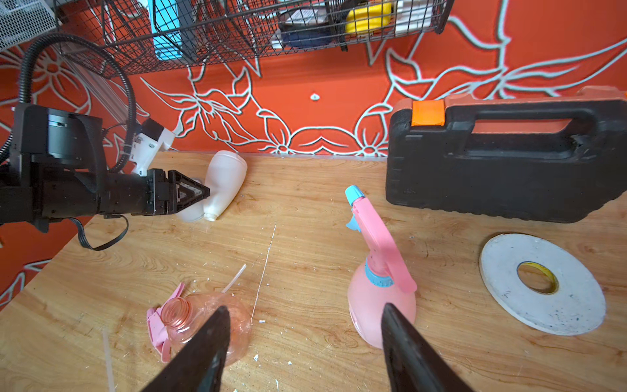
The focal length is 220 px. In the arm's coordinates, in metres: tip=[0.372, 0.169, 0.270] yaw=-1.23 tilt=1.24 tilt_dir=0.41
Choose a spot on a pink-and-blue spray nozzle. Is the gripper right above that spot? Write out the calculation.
Pink-and-blue spray nozzle: pixel (373, 230)
Going straight down, the gripper lands at: (349, 384)
Offset right in the picture ~ 0.043 m
Offset up in the picture ~ 0.075 m
Picture right, in the arm's axes = (cos(yaw), sin(yaw)) = (cos(-1.23), sin(-1.23)) = (0.334, -0.942)
Picture up, in the arm's axes = (-sin(yaw), cos(yaw)) = (0.942, 0.334)
Move = offset right * picture right + offset up * picture up = 0.043 * (0.334, -0.942) + 0.075 * (0.942, 0.334) = (0.085, -0.015) m
New position = tip + move = (0.372, 0.169) + (0.085, -0.015) = (0.457, 0.154) m
Length of the move = sqrt(0.085**2 + (-0.015)**2) = 0.086 m
Lined up (within 0.02 m)? 0.086 >= 0.02, so no
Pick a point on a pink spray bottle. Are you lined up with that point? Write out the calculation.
Pink spray bottle: pixel (373, 305)
Going straight down, the gripper lands at: (349, 384)
Offset right in the picture ~ 0.039 m
Offset up in the picture ~ 0.051 m
Picture right, in the arm's axes = (cos(yaw), sin(yaw)) = (cos(-1.23), sin(-1.23)) = (0.334, -0.942)
Picture up, in the arm's axes = (-sin(yaw), cos(yaw)) = (0.942, 0.334)
Move = offset right * picture right + offset up * picture up = 0.039 * (0.334, -0.942) + 0.051 * (0.942, 0.334) = (0.061, -0.020) m
New position = tip + move = (0.372, 0.169) + (0.061, -0.020) = (0.433, 0.149) m
Length of the move = sqrt(0.061**2 + (-0.020)**2) = 0.064 m
Lined up (within 0.02 m)? 0.064 >= 0.02, so no
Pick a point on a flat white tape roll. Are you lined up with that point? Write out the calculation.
Flat white tape roll: pixel (538, 281)
Going straight down, the gripper lands at: (349, 384)
Offset right in the picture ~ 0.265 m
Offset up in the picture ~ 0.096 m
Picture right, in the arm's axes = (cos(yaw), sin(yaw)) = (cos(-1.23), sin(-1.23)) = (0.334, -0.942)
Picture up, in the arm's axes = (-sin(yaw), cos(yaw)) = (0.942, 0.334)
Move = offset right * picture right + offset up * picture up = 0.265 * (0.334, -0.942) + 0.096 * (0.942, 0.334) = (0.179, -0.218) m
New position = tip + move = (0.372, 0.169) + (0.179, -0.218) = (0.551, -0.049) m
Length of the move = sqrt(0.179**2 + (-0.218)**2) = 0.282 m
Lined up (within 0.02 m)? 0.282 >= 0.02, so no
